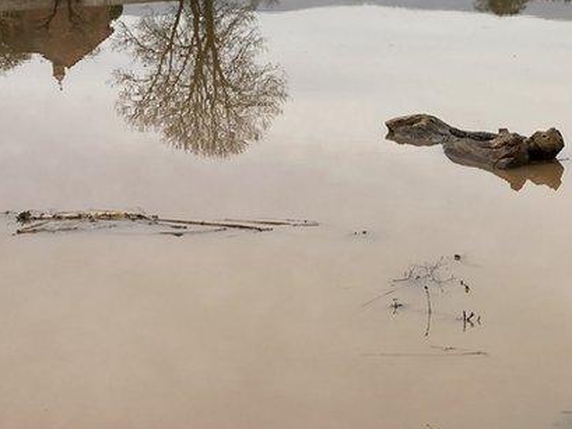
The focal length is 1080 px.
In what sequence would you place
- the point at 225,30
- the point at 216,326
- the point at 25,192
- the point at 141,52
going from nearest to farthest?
1. the point at 216,326
2. the point at 25,192
3. the point at 141,52
4. the point at 225,30

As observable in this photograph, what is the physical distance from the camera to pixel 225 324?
8.49 meters

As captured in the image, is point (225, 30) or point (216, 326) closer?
point (216, 326)

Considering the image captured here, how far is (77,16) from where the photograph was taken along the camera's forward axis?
5226cm

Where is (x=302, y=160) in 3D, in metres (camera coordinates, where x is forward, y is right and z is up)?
(15.86, 0.25, 0.80)

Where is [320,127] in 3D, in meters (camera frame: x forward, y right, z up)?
(18.67, 0.61, 1.49)

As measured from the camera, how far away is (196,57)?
101ft

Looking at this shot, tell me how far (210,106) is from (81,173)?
6.69 meters

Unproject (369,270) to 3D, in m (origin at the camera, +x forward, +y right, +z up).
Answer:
(9.81, 0.77, -0.51)

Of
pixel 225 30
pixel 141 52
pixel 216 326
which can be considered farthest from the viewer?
pixel 225 30

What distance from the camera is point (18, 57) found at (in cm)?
3241

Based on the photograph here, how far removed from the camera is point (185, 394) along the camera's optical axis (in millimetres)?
7103

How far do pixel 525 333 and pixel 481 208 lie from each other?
15.1ft

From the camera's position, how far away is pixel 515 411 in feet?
21.3

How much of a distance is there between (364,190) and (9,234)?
4298 mm

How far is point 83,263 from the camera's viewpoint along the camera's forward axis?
34.3ft

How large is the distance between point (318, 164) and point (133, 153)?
3.19 meters

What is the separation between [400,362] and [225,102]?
599 inches

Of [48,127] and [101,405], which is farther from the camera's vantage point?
[48,127]

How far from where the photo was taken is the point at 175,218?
485 inches

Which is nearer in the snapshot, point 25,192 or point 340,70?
point 25,192

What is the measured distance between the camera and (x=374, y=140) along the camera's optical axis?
1735 cm

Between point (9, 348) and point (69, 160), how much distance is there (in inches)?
339
